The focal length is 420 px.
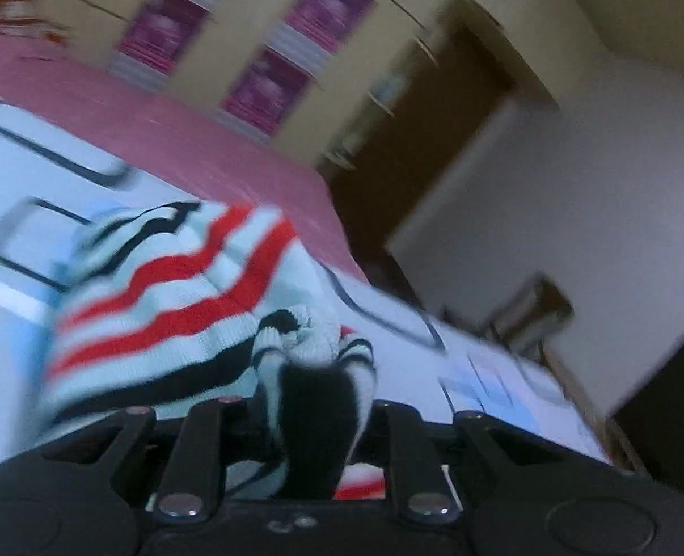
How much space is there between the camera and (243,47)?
2.088 meters

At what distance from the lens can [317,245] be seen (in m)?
1.384

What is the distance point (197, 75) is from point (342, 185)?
134.1 cm

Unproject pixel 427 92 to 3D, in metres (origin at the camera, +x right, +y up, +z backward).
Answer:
(0.622, 1.307, -2.752)

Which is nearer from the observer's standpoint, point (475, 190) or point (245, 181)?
point (245, 181)

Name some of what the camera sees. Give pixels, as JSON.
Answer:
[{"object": "striped knit garment", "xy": [180, 305]}]

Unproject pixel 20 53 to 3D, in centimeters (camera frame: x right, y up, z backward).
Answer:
(-122.7, 88.6, -110.9)

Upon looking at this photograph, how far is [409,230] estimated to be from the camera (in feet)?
11.084

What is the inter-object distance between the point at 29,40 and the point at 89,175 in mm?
1678

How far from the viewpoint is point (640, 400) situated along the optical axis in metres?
1.424

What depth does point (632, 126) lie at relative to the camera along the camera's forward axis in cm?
205.9

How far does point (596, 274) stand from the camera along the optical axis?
1.974 m

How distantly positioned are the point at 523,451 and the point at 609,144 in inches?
110.10

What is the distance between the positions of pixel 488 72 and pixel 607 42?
3.329 feet

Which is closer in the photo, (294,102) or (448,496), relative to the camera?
(448,496)

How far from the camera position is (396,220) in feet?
11.051

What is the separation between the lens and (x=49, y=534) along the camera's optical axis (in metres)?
0.042

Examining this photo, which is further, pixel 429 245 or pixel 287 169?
pixel 429 245
